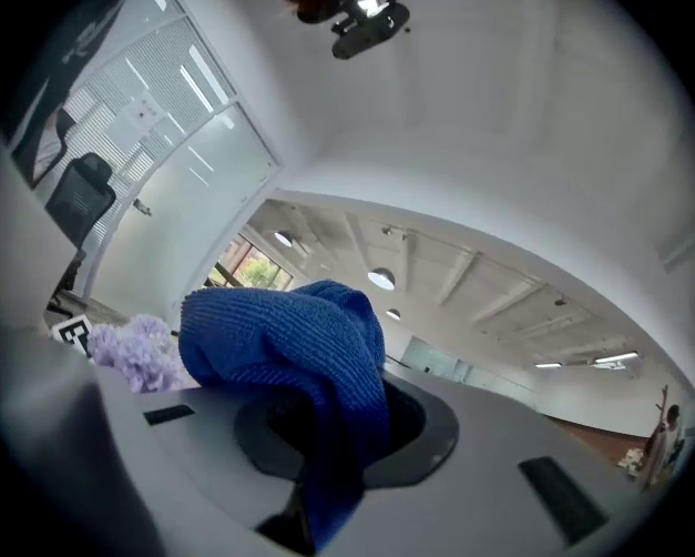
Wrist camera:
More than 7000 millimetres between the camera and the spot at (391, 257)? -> No
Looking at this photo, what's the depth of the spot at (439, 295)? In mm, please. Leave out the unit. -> 5278
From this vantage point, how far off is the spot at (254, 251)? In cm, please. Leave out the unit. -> 557.0
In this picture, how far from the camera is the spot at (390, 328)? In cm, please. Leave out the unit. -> 620.1
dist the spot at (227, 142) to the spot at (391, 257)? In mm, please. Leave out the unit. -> 4522
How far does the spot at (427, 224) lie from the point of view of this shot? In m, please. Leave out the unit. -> 1.200
